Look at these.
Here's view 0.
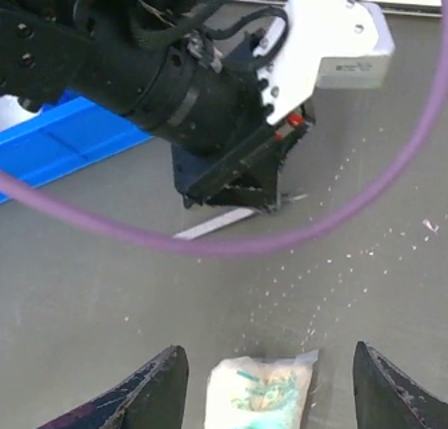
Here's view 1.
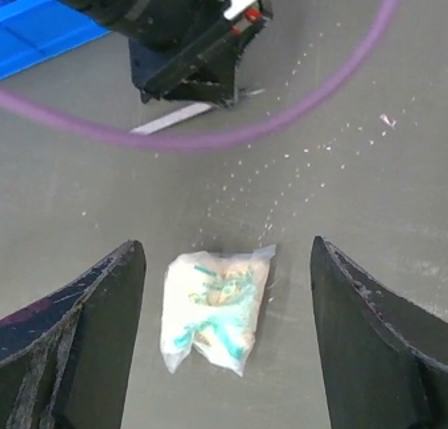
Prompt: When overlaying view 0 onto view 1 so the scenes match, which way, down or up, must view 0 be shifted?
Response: up

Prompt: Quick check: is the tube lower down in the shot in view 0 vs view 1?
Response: yes

